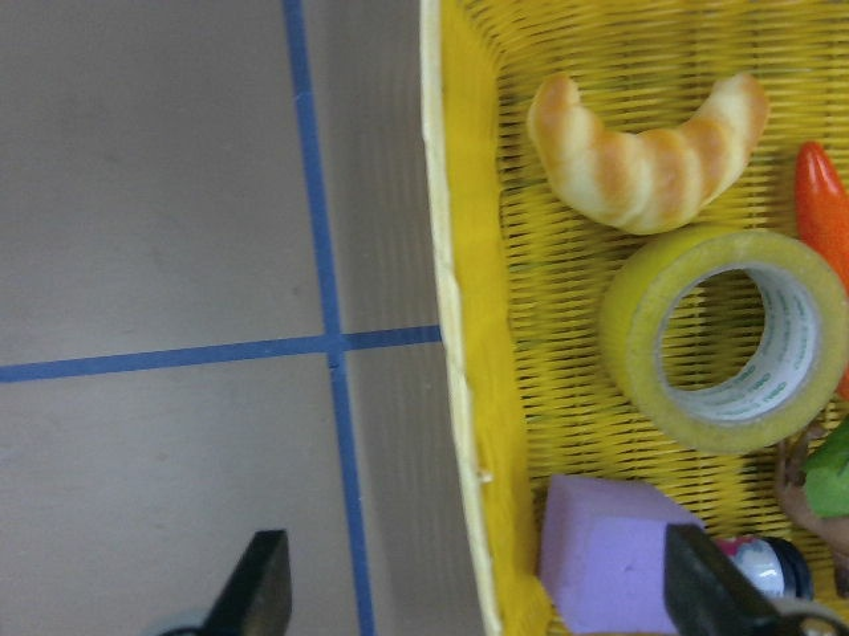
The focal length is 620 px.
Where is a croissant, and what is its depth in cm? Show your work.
Location: (645, 149)
Opposite edges: (539, 156), (750, 153)
Size in the image = √((750 − 539)² + (156 − 153)²) = 211 px
Physical size ≈ 10.2 cm
Depth = focal length × physical size / size in the image = 620 × 10.2 / 211 = 30.0 cm
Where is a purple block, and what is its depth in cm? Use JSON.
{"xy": [609, 550], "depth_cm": 29.9}
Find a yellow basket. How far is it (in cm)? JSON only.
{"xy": [457, 331], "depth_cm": 27.1}
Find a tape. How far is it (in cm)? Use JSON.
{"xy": [724, 342], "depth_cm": 35.0}
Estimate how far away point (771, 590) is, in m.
0.334
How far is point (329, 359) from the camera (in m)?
0.356
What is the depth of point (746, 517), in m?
0.363
